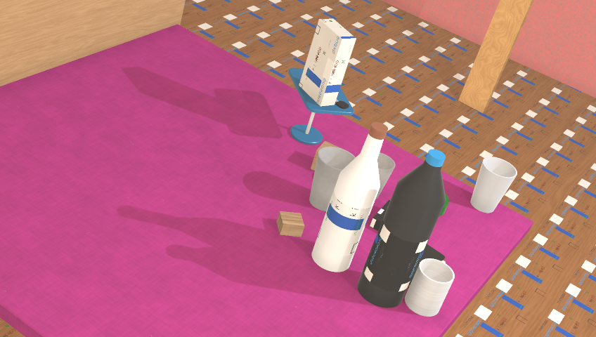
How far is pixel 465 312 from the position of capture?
2766mm

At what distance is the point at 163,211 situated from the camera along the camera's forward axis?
171.8 centimetres

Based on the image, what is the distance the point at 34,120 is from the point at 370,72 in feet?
7.560

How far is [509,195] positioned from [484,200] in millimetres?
1467

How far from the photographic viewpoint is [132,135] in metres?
1.901

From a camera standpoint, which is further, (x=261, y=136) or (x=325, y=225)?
(x=261, y=136)

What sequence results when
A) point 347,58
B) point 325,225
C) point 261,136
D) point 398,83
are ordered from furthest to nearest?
point 398,83 > point 261,136 > point 347,58 > point 325,225

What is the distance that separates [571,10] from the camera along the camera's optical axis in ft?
14.096

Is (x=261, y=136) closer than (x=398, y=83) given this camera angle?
Yes

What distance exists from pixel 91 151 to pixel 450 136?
2.130 m

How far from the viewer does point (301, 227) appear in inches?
69.01

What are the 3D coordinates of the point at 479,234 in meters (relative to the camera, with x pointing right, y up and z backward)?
(0.385, -0.139, -1.942)

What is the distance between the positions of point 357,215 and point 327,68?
0.413m

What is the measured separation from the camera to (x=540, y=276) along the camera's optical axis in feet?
9.948

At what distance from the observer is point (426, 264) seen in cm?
168.1

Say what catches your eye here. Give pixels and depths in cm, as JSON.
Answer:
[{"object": "block", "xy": [290, 224], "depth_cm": 174.7}, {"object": "mug", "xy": [429, 287], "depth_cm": 163.3}]

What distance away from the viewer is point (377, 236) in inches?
63.95

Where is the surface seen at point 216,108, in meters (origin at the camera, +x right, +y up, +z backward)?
(-0.186, 0.137, -2.083)
